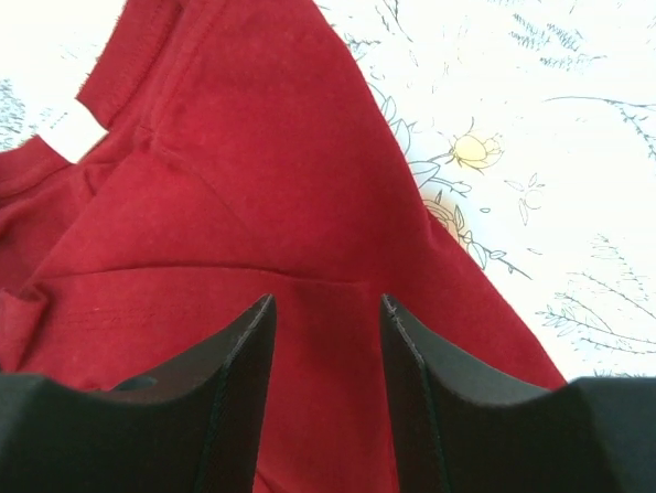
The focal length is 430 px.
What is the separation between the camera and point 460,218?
176 millimetres

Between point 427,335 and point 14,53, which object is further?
point 14,53

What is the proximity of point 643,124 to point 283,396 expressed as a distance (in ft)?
0.563

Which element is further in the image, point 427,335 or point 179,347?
point 179,347

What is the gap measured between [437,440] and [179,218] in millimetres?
147

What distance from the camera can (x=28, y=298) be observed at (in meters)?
0.180

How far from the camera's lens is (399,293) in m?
0.166

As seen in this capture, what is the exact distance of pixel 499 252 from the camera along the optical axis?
173 millimetres

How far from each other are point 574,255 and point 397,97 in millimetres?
94

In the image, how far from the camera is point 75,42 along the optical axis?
0.221 m

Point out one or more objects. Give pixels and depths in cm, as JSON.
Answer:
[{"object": "collar", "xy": [126, 57], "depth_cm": 20.7}, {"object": "red cloth", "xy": [254, 201], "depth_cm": 17.5}]

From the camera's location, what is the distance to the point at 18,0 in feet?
0.753

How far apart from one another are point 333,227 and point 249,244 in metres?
0.036

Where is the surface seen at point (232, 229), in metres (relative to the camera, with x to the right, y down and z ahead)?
(-0.040, -0.007, 0.179)

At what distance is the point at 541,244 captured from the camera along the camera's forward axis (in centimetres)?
16.8

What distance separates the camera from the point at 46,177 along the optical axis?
22.3 centimetres

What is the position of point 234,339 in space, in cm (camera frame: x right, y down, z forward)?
(-2.2, 2.2, 10.1)

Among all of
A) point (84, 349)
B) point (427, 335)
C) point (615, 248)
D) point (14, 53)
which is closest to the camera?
point (427, 335)
